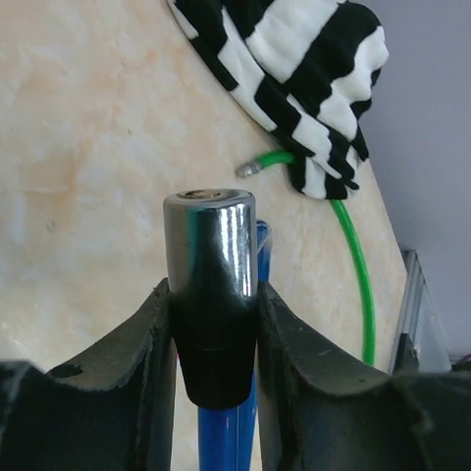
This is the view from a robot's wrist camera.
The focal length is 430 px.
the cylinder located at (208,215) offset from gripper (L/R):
0.2cm left
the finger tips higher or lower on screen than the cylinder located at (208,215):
lower
